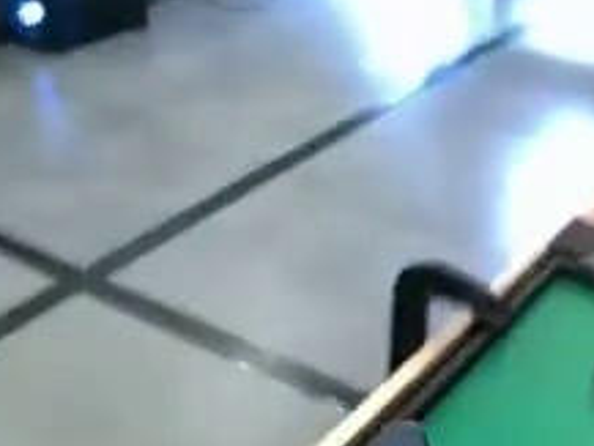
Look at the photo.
(1) which of point [567, 88] and point [154, 318] does the camera see from farther away
Solution: point [567, 88]
(2) closest to cam between point [105, 266] and point [247, 357]?
Solution: point [247, 357]
(3) Which is farther from the spot the photo was taken from, point [485, 45] or point [381, 129]?
Solution: point [485, 45]
(4) depth of point [286, 39]
Solution: 4.21 m
(5) Please estimate how far point [154, 318] lies from point [286, 39].
Solution: 2.17 m
